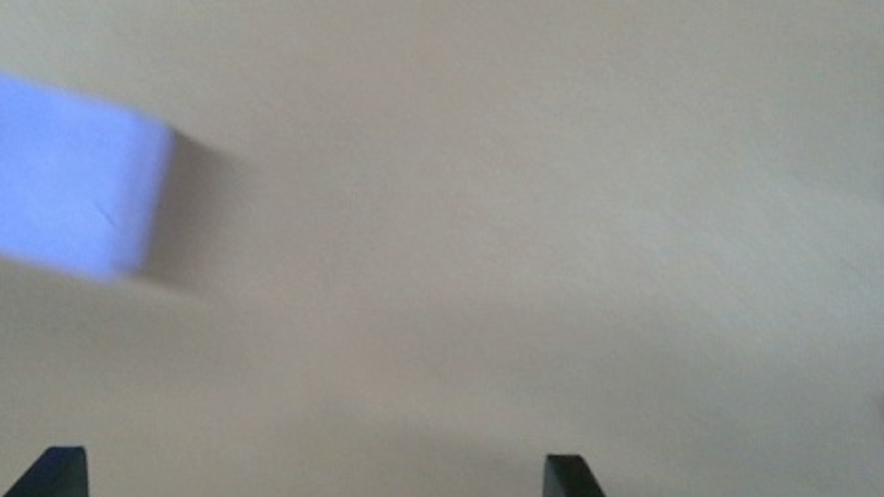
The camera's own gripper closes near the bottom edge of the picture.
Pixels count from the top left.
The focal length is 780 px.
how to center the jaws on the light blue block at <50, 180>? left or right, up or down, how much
Left by 0.096 meters and up by 0.060 meters.
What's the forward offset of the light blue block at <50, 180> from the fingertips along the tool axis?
0.102 meters.
